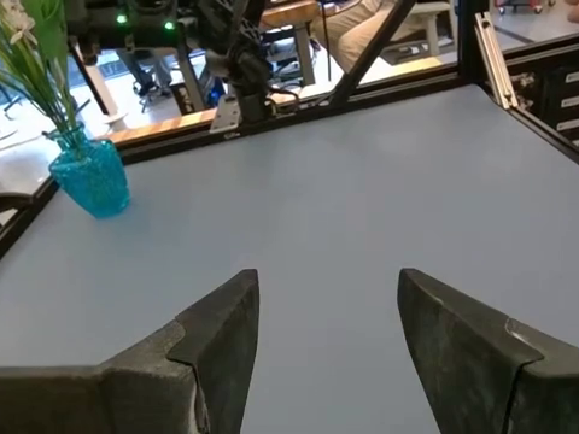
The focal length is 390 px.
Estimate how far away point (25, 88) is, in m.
0.438
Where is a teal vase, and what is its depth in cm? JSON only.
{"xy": [86, 169], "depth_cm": 50.5}
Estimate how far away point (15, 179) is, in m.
3.187
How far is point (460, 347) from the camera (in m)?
0.074
